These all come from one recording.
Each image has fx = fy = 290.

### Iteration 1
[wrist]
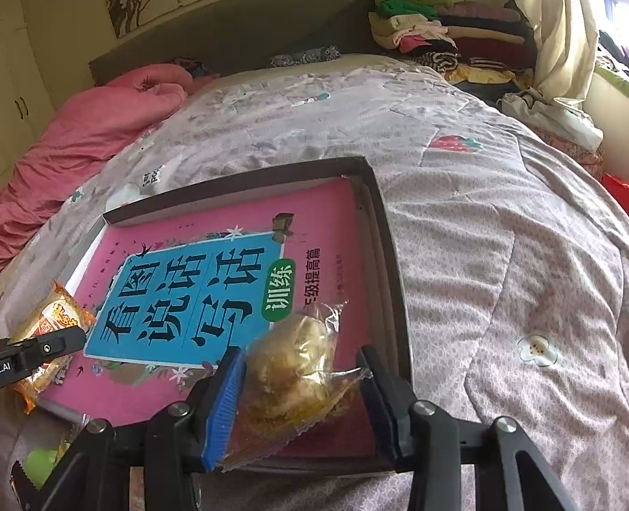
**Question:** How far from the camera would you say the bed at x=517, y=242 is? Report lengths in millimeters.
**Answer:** ~179 millimetres

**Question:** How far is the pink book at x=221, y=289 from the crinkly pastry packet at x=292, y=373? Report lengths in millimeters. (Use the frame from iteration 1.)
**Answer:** ~110 millimetres

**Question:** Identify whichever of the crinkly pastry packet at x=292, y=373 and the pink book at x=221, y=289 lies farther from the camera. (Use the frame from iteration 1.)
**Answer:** The pink book


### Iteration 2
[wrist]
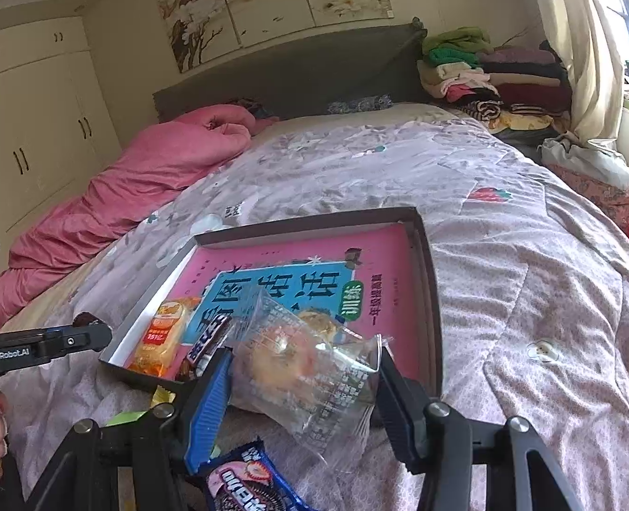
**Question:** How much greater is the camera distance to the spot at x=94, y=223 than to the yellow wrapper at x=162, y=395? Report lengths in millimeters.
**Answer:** ~436 millimetres

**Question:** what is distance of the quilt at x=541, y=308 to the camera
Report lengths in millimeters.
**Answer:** ~190 millimetres

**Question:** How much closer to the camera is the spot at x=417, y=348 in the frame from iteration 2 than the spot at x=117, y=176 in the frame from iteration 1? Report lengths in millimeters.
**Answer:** 268 millimetres

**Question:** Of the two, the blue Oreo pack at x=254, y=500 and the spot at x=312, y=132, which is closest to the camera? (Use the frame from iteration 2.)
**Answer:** The blue Oreo pack at x=254, y=500

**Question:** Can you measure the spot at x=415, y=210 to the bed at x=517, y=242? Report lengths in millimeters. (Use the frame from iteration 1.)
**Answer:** ~88 millimetres

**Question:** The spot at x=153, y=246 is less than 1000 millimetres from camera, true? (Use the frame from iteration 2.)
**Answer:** Yes

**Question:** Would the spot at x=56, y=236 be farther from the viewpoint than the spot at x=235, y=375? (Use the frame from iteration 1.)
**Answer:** Yes

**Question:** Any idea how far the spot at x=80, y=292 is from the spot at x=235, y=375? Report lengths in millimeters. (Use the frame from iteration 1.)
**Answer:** ~249 millimetres

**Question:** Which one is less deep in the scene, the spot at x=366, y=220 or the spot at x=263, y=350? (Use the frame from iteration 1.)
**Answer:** The spot at x=263, y=350

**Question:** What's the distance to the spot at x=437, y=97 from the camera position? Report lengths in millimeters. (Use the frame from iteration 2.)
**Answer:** ~1430 millimetres

